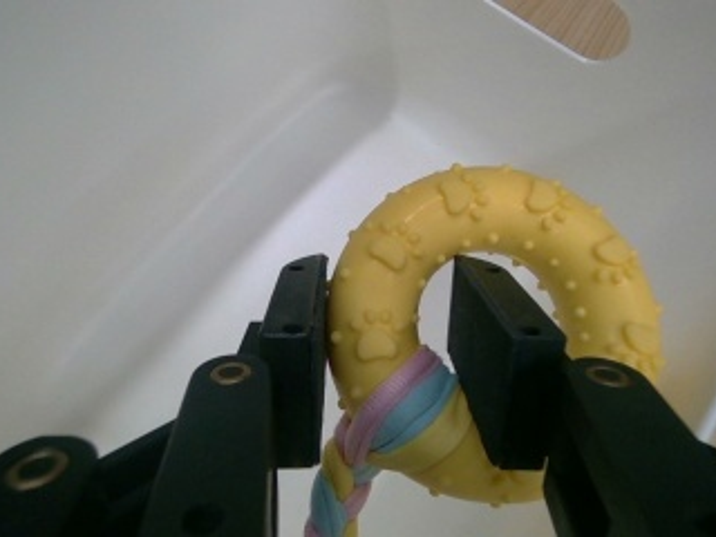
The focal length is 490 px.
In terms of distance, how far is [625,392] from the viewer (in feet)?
0.212

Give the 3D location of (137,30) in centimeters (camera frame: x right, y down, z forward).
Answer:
(-7.2, -7.7, 15.4)

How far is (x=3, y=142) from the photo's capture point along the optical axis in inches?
5.45

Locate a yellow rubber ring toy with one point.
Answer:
(495, 224)

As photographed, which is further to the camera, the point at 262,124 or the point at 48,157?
the point at 262,124

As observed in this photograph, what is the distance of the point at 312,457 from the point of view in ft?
0.250

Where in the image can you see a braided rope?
[372,448]

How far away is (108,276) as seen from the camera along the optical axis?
0.216 metres

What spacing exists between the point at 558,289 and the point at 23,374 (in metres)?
0.214

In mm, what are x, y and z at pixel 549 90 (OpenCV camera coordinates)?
(78, -72, 199)

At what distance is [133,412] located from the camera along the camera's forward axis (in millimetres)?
212

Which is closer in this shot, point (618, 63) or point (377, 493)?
point (618, 63)

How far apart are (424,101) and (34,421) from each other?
237mm

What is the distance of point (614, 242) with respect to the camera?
0.282ft

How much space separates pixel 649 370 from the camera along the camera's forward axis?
0.084 meters

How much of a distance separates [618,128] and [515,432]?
0.160 m

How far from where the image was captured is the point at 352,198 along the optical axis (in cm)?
24.7

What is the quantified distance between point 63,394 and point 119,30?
0.154 m
